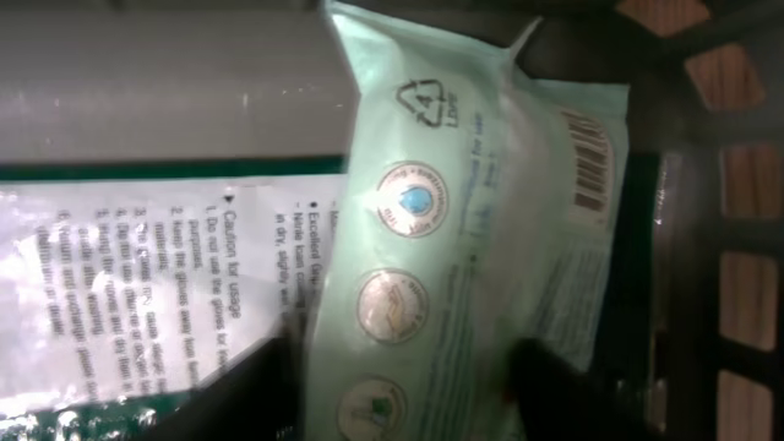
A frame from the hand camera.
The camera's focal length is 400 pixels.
Fingers up or down in cam image for the green packet at 469,270 ... up
lateral correction for the green packet at 469,270 ... right
